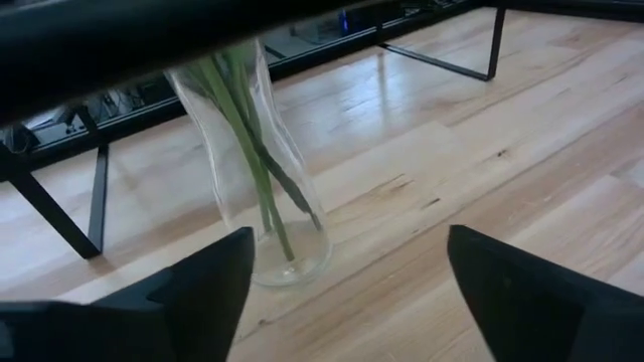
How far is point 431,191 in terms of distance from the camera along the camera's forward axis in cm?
23.5

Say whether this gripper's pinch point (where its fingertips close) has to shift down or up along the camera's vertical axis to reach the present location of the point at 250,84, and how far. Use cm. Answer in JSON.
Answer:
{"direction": "up", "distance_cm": 5.9}

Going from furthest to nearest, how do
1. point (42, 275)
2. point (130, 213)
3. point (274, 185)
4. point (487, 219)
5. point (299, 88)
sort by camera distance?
point (299, 88) → point (130, 213) → point (42, 275) → point (487, 219) → point (274, 185)

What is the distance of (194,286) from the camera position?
67mm

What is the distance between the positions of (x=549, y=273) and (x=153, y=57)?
3.54 inches

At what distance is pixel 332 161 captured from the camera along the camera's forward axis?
0.284 meters

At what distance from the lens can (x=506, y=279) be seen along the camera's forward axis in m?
0.077

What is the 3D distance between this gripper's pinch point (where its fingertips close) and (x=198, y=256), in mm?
50

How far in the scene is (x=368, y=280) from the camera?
18.9cm

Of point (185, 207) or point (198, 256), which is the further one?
point (185, 207)

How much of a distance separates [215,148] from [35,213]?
0.906ft

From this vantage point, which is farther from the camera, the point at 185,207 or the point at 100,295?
the point at 185,207

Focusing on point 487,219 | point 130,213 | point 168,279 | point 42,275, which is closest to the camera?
point 168,279

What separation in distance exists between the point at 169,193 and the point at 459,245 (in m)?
0.260

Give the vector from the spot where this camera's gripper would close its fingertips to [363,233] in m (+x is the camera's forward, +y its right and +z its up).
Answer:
(0.106, 0.016, -0.014)

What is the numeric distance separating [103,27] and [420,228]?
19.5cm

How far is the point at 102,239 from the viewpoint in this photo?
25.6 cm

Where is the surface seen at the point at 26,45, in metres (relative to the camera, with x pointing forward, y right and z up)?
(0.046, -0.043, 0.020)

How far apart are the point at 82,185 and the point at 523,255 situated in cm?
38.1

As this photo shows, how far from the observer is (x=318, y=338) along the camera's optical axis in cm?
16.7

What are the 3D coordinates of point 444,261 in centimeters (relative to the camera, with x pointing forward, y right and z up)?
(18.9, 7.0, -4.5)

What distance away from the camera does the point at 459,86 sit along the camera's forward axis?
0.351 meters

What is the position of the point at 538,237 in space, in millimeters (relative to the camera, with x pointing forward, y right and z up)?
(190, 126, -32)

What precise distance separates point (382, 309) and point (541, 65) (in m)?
0.344

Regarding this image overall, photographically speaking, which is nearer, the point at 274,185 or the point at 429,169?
the point at 274,185

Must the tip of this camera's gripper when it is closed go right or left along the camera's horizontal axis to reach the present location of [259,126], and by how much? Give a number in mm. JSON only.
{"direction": "left", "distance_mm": 38}

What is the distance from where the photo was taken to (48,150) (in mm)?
371
